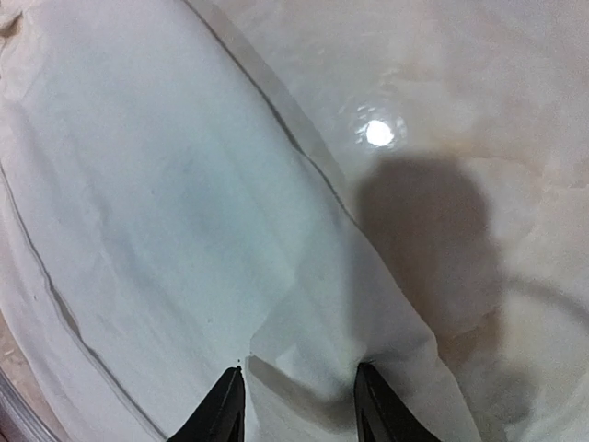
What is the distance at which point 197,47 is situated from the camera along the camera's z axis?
99 mm

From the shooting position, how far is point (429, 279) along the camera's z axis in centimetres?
8.5

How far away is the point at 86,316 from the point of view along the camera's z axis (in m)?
0.14

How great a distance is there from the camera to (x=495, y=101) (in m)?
0.07

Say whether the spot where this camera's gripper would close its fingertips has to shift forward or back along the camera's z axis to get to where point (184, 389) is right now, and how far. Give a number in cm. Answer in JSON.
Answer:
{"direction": "forward", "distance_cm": 3.0}

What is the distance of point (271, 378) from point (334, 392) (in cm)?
2.4

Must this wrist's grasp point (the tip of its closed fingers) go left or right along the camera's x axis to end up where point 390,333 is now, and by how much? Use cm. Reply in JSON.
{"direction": "right", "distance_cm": 2.8}

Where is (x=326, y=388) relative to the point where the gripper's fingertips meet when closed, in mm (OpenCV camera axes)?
(9, 5, 4)

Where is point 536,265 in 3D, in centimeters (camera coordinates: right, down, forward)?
(7.1, 1.4, 7.4)

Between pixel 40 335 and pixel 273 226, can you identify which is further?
pixel 40 335

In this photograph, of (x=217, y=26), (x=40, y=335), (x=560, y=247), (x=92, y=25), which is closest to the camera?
(x=560, y=247)

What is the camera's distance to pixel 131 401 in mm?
139

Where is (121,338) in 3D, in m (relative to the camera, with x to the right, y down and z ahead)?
(-0.088, 0.060, 0.135)

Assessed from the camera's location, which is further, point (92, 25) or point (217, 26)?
point (92, 25)

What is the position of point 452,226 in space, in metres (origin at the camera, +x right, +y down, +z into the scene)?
(0.044, 0.002, 0.082)

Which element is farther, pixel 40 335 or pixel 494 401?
pixel 40 335

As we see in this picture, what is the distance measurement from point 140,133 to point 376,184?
93 millimetres

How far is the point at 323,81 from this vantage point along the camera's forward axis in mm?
88

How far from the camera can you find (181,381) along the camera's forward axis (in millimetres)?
123

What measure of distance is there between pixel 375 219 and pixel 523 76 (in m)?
0.06

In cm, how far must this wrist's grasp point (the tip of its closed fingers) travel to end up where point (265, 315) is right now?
2.5

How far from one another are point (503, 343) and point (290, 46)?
11.6cm

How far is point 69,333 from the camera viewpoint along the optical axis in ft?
0.50

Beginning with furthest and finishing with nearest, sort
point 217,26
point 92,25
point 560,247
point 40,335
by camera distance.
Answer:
1. point 40,335
2. point 92,25
3. point 217,26
4. point 560,247

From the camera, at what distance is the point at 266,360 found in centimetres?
10.4

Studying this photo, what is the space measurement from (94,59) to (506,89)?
174mm

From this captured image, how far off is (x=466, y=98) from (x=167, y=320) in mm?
137
